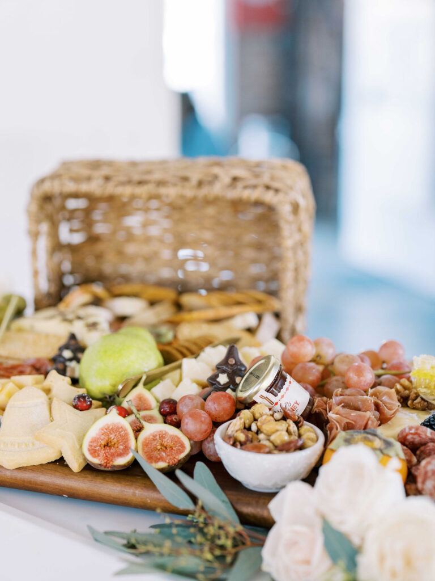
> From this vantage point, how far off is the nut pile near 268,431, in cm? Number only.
62.0
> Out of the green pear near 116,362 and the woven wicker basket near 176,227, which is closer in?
green pear
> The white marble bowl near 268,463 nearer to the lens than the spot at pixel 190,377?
yes
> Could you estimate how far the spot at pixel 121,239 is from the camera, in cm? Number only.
113.3
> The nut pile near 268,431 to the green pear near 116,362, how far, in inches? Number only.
8.3
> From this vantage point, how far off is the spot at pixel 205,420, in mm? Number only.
664
